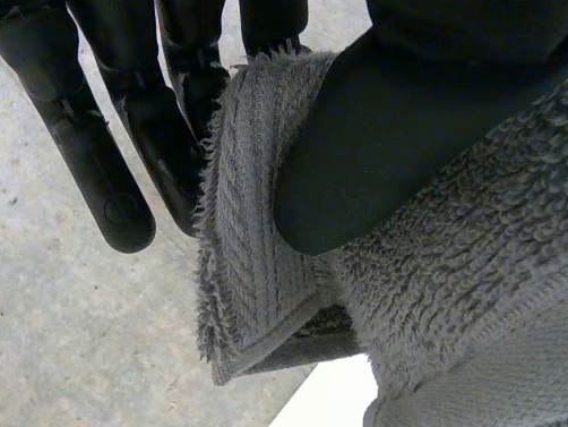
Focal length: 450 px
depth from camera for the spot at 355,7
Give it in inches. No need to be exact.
37

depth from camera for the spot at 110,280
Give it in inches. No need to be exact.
24

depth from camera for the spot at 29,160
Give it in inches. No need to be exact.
25

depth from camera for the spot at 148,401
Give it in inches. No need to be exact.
23

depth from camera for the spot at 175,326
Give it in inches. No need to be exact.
25

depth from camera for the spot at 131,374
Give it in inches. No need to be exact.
23

